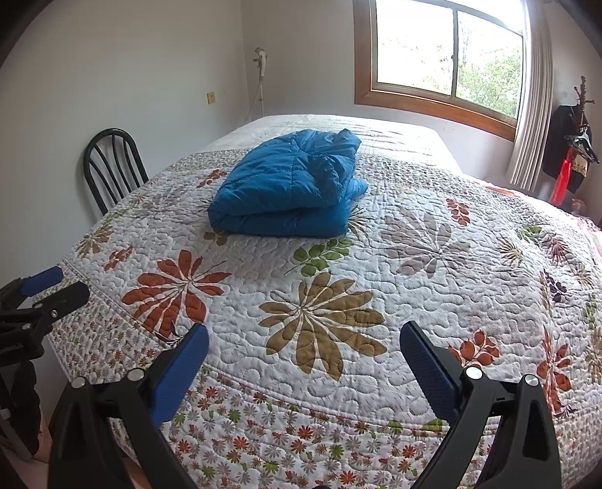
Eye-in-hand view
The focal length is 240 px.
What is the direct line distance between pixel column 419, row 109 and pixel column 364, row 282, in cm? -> 188.8
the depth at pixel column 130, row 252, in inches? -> 15.1
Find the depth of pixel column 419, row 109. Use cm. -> 151.8
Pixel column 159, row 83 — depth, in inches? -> 39.9
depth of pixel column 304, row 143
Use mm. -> 429
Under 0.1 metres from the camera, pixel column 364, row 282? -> no
